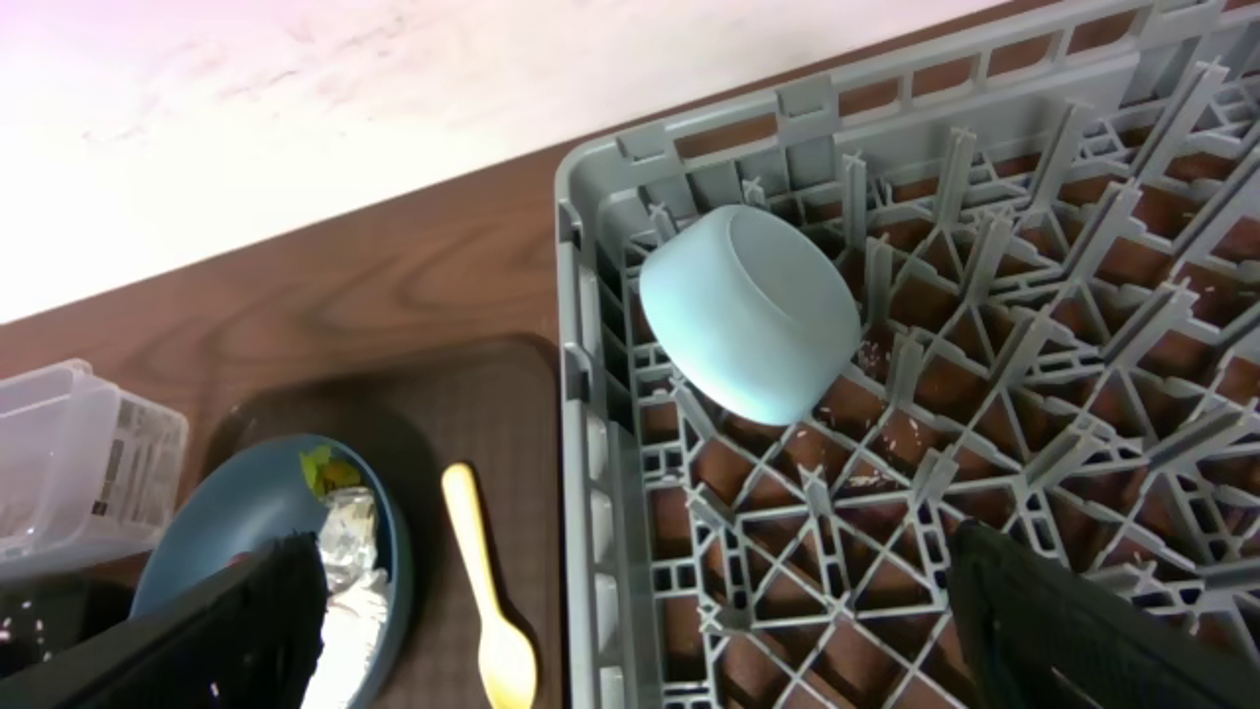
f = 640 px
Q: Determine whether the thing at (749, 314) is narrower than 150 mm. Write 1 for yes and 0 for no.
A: 1
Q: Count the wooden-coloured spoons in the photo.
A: One spoon
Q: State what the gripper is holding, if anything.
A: The gripper doesn't appear to be holding anything.
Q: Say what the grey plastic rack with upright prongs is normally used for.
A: Holding dishes while they dry
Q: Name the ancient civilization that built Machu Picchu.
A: Machu Picchu was built by the Inca civilization.
